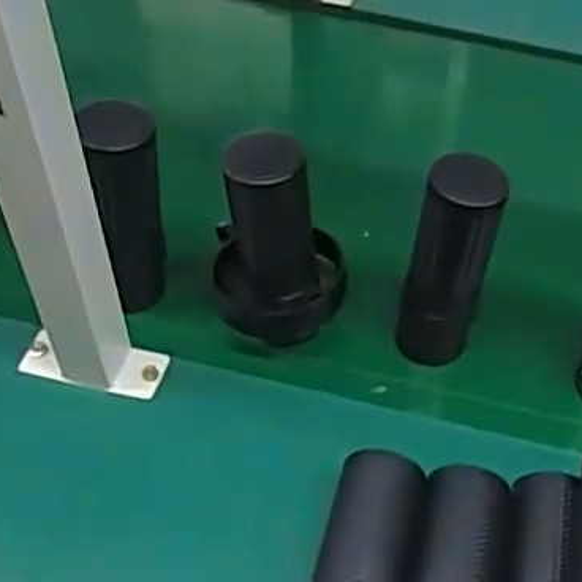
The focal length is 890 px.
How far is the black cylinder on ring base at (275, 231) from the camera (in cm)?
63.5
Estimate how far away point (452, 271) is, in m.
0.61
